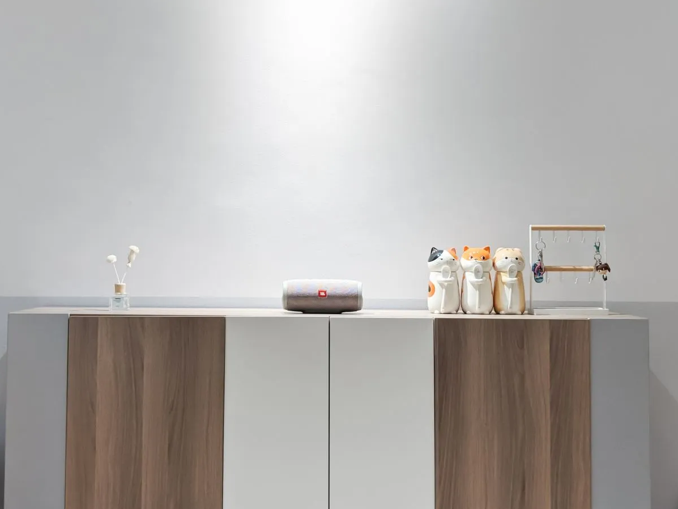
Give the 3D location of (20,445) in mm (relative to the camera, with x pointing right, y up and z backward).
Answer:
(-873, -522, -1964)

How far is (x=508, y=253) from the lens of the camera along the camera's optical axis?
2190 millimetres

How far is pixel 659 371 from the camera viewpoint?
2.44 meters

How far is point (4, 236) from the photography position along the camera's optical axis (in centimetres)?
232

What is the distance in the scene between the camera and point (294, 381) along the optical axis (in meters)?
2.02

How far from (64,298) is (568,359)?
1.57m

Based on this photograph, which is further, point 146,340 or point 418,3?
point 418,3

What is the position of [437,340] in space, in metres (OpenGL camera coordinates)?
(0.28, -0.24, -2.05)

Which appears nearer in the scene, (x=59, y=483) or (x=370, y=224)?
(x=59, y=483)

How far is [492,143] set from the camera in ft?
7.98

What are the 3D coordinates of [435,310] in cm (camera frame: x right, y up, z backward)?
(29, -17, -218)

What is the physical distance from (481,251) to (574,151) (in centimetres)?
56

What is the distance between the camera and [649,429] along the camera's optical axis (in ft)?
7.38

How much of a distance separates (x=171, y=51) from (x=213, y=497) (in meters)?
1.41

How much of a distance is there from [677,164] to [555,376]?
0.93 metres

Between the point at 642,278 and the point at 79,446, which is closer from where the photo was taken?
the point at 79,446

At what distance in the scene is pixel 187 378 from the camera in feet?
6.55

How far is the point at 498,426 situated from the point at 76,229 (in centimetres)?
145

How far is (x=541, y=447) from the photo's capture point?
80.0 inches

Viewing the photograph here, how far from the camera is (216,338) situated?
201 cm

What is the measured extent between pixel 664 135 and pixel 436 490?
55.1 inches
